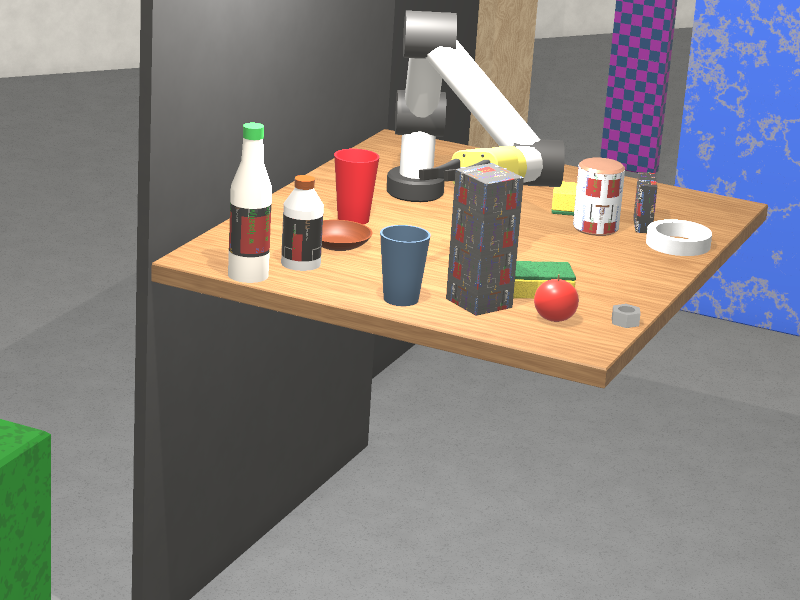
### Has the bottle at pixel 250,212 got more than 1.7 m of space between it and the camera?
yes

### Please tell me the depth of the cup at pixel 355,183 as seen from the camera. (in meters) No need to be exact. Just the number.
3.3

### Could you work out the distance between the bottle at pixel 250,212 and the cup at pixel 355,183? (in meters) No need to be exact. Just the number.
0.3

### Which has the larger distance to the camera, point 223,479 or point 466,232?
point 223,479

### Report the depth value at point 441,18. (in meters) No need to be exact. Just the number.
3.3

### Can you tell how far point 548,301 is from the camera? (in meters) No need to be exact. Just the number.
3.0

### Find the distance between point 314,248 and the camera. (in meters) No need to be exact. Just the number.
3.1

